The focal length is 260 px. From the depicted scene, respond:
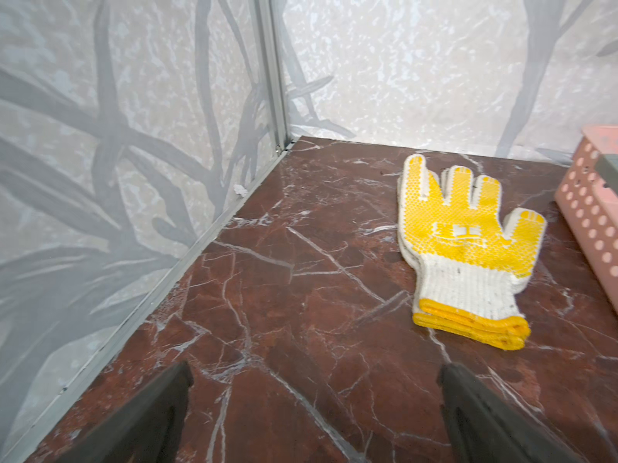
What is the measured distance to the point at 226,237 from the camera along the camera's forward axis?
0.311 metres

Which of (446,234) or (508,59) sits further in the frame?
(508,59)

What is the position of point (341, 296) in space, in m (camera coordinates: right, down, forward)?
(0.031, 0.057, 0.244)

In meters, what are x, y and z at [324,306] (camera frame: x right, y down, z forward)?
(0.014, 0.065, 0.238)

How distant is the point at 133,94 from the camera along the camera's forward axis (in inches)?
10.60

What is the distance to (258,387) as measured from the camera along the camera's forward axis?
196mm

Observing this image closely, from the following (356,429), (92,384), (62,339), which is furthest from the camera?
(62,339)

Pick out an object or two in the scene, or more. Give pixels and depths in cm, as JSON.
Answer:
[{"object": "glove", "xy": [465, 249], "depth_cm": 25.0}]

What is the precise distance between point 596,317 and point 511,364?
0.093 metres

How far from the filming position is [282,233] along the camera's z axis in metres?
0.310

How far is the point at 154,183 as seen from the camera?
0.307 m

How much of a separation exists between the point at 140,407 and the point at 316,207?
0.283 meters

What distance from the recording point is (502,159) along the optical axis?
384 millimetres

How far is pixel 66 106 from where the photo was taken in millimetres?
222

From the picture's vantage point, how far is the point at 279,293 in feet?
0.826

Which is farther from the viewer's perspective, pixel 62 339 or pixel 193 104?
pixel 193 104

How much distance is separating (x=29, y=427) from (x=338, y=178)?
0.398 meters

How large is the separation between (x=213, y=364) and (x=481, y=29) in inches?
18.95
